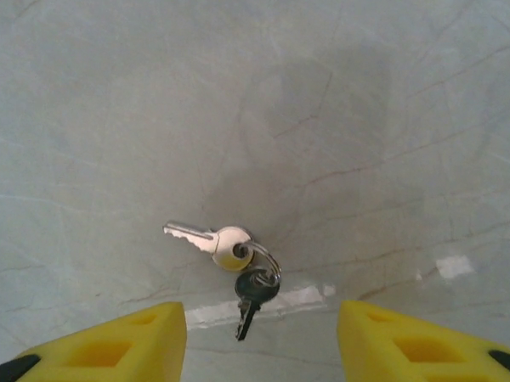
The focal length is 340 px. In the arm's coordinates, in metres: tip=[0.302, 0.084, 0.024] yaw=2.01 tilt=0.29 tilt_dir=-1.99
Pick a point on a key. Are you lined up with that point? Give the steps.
Key: pixel (195, 235)
Going straight down, the gripper lands at: (267, 296)
Offset right in the image ≈ -0.022 m
Offset up in the image ≈ 0.018 m
Image right, in the arm's axes = (cos(yaw), sin(yaw)) = (cos(2.01), sin(2.01)) = (-0.425, 0.905)
Image up, in the arm's axes = (-sin(yaw), cos(yaw)) = (-0.905, -0.425)
Move = offset right × image right + offset up × image up = -0.022 × (-0.425, 0.905) + 0.018 × (-0.905, -0.425) = (-0.007, -0.028) m
New position = tip + move = (0.302, 0.084) + (-0.007, -0.028) = (0.295, 0.056) m
Distance to move = √((-0.007)² + (-0.028)²) = 0.029 m
Lined up (within 0.02 m)? 0.029 ≥ 0.02, so no
